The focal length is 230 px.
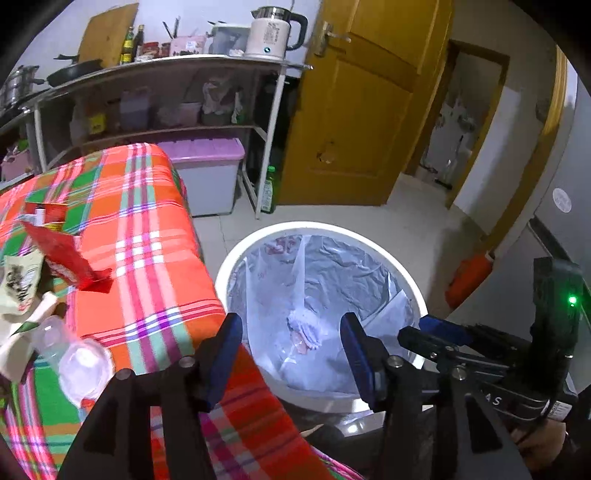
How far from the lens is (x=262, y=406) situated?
0.354 feet

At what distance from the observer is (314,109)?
85.4 cm

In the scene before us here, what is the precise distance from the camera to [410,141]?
115.4 centimetres

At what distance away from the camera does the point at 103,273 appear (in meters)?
0.133

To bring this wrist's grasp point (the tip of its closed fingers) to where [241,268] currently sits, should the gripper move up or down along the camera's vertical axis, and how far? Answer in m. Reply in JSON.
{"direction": "up", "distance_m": 0.023}

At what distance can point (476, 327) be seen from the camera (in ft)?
0.516

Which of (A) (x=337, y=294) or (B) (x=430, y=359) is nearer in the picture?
(B) (x=430, y=359)

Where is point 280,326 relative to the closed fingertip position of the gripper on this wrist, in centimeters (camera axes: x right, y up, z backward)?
(-2.2, -8.5, -25.4)

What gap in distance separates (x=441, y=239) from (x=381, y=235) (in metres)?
0.598

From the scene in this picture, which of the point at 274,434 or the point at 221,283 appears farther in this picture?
the point at 221,283

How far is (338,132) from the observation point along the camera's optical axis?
981mm

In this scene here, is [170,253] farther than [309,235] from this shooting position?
No

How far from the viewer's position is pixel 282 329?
38.5 centimetres

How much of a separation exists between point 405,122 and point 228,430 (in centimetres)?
146.5

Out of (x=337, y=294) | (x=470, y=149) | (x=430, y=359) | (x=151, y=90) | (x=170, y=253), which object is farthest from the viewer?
(x=470, y=149)

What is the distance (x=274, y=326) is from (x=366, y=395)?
0.314m

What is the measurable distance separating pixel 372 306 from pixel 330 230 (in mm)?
131

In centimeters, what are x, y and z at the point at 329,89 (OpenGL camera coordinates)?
(16.3, 75.0, -79.6)

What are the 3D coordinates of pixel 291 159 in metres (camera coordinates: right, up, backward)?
(-0.007, 0.468, -1.008)

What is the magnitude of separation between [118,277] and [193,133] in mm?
1059

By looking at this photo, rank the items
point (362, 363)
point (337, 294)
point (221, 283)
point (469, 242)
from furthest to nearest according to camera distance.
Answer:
point (469, 242) > point (337, 294) > point (221, 283) > point (362, 363)

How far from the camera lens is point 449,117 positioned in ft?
6.582

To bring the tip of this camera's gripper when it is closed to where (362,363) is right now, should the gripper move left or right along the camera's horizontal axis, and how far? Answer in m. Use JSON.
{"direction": "right", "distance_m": 0.028}

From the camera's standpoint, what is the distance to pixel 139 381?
64mm

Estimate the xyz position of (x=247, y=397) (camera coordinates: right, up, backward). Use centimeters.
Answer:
(-2.5, -7.8, -10.8)

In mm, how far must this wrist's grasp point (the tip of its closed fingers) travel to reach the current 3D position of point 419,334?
106

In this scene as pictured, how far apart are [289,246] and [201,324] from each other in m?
0.199
